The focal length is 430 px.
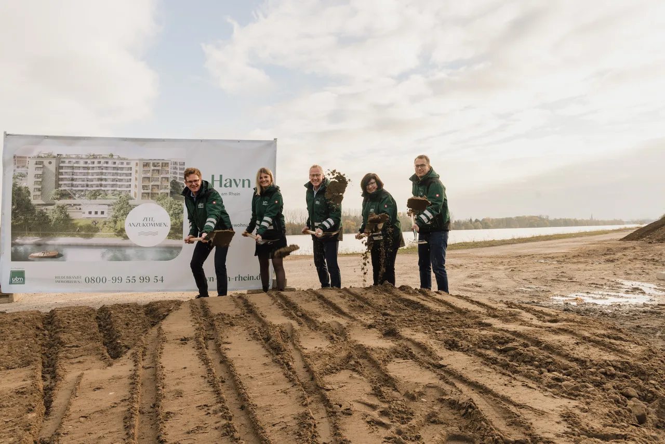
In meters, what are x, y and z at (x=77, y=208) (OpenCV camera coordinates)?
(-4.25, -0.22, 7.22)

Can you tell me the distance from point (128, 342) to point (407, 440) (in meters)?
3.05

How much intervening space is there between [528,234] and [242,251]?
2566 centimetres

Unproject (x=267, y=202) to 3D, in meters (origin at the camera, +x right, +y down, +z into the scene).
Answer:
(-0.94, -0.28, 6.23)

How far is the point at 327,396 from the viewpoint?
2910 millimetres

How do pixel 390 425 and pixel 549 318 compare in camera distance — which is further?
pixel 549 318

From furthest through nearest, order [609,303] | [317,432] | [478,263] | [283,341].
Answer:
[478,263]
[609,303]
[283,341]
[317,432]

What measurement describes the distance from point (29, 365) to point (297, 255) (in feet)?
41.3

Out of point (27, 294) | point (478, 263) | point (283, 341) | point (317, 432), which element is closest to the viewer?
point (317, 432)

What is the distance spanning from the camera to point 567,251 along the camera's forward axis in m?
14.8

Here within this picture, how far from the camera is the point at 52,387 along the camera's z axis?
3.34 metres

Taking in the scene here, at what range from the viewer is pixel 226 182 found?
24.0 ft

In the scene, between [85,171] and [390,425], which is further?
[85,171]

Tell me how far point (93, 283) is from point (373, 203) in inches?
187

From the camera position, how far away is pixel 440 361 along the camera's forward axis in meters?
3.56

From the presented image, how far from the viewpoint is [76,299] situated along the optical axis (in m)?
7.53

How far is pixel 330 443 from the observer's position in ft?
7.91

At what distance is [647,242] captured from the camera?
15.1m

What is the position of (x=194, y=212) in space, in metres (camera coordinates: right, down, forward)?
(-1.96, -0.13, 6.14)

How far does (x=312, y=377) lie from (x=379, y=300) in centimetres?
240

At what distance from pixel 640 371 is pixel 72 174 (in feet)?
26.2

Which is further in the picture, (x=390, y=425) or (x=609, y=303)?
(x=609, y=303)

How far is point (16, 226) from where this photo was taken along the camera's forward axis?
7105 mm
